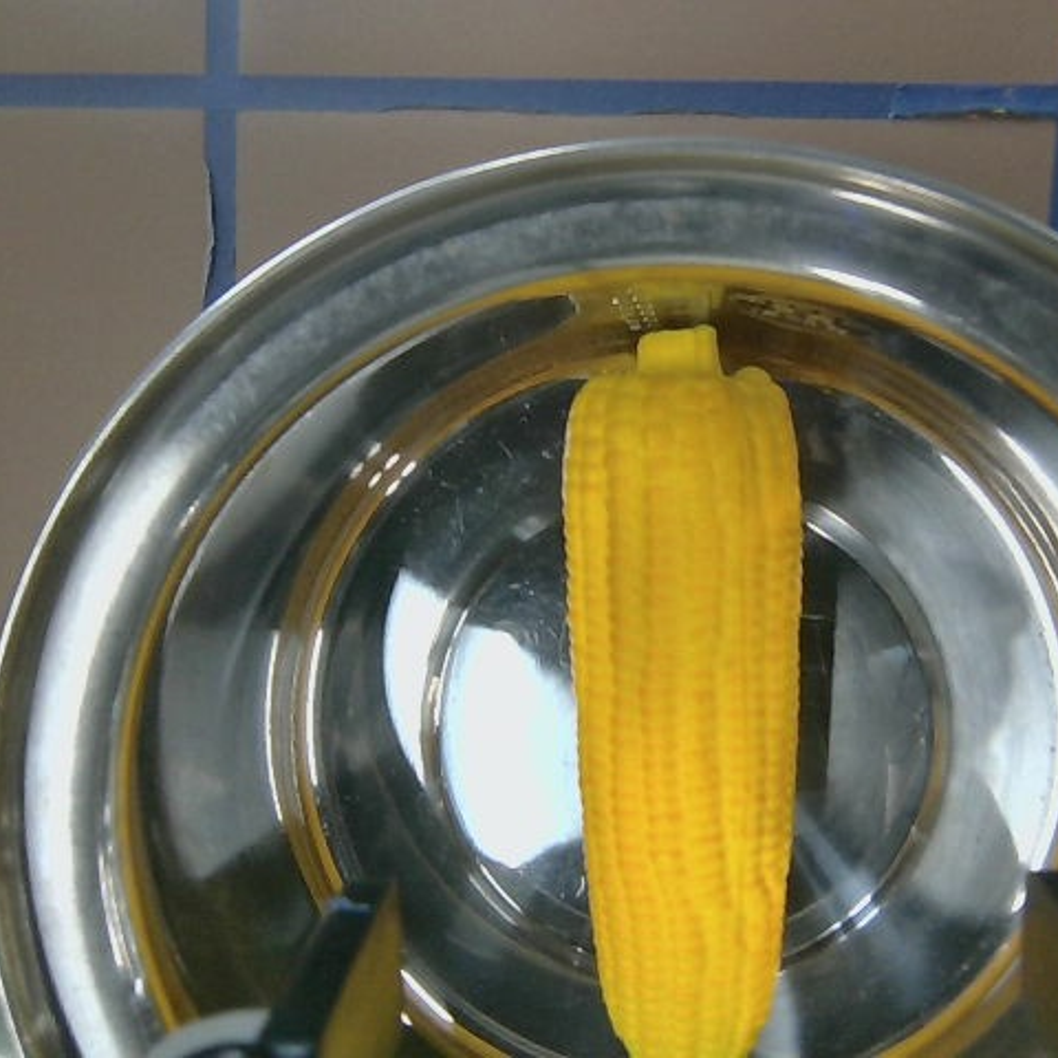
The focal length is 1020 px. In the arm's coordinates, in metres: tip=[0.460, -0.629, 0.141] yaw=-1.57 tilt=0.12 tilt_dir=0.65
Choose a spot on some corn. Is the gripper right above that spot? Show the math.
Corn: at (679, 450)
Spot straight below the gripper: (707, 818)
Gap right in the image ≈ -0.003 m
Gap up in the image ≈ 0.074 m
Image right, in the arm's axes = (cos(yaw), sin(yaw)) = (cos(-1.57), sin(-1.57)) = (0.001, -1.000)
Image up, in the arm's axes = (-sin(yaw), cos(yaw)) = (1.000, 0.001)
Move = gap right * image right + gap up * image up = -0.003 * (0.001, -1.000) + 0.074 * (1.000, 0.001) = (0.074, 0.003) m
Target = tip + move = (0.460, -0.629) + (0.074, 0.003) = (0.534, -0.626) m
Distance to move = sqrt(0.074^2 + 0.003^2) = 0.074 m
Lined up (within 0.02 m)? 0.074 >= 0.02, so no
